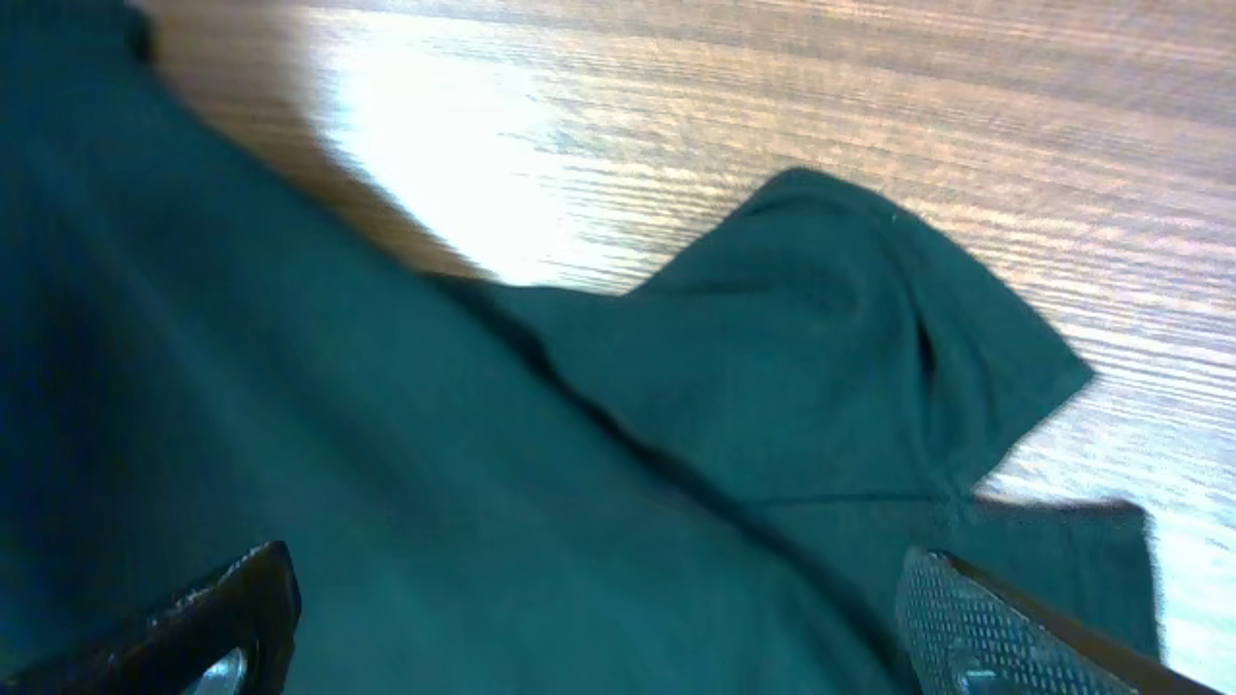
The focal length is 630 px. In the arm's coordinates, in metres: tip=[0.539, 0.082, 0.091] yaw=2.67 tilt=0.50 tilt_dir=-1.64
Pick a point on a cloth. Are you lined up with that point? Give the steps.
Cloth: pixel (599, 493)
Spot straight below the gripper: (679, 468)
Error right in the image: about -0.025 m
Error up in the image: about -0.010 m
Image right, in the arm's axes = (cos(yaw), sin(yaw)) = (cos(2.67), sin(2.67)) = (-0.891, 0.454)
Image up, in the arm's axes = (-sin(yaw), cos(yaw)) = (-0.454, -0.891)
Move = error right * image right + error up * image up = -0.025 * (-0.891, 0.454) + (-0.010) * (-0.454, -0.891) = (0.027, -0.002) m
New position = tip + move = (0.539, 0.082) + (0.027, -0.002) = (0.566, 0.080) m
Distance to move = sqrt(0.027^2 + (-0.002)^2) = 0.027 m
Lined up (within 0.02 m)? 0.027 >= 0.02, so no
